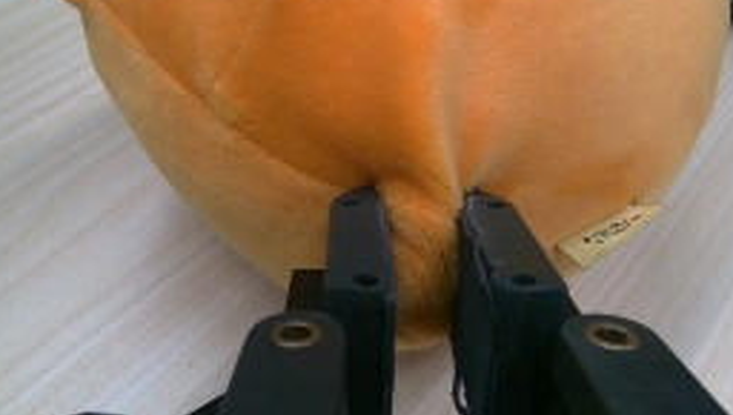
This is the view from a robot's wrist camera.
> In terms of distance from the camera, by what margin does point (511,155) exceed point (619,347)?
2.9cm.
> Tell me the distance between point (619,347) and the orange plush toy at (402,67).
4.7cm.
> How far apart are point (167,410) and point (287,93) in real space, point to point?
8.4cm.
